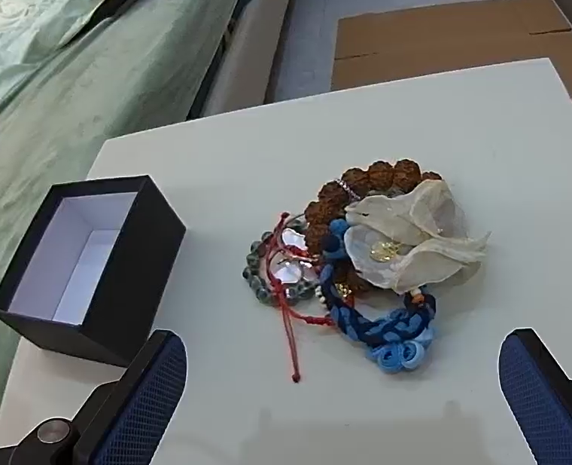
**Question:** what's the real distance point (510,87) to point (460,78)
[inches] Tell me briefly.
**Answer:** Approximately 1.7 inches.

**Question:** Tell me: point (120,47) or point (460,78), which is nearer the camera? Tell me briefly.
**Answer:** It's point (460,78).

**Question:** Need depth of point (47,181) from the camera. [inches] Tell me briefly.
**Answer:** 18.2 inches.

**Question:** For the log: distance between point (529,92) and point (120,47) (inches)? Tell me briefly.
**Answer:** Somewhere around 22.9 inches.

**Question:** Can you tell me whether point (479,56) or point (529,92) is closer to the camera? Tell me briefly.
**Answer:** It looks like point (529,92) is nearer.

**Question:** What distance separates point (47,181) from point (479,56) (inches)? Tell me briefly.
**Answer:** Looks like 39.7 inches.

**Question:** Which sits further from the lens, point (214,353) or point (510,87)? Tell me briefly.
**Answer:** point (510,87)

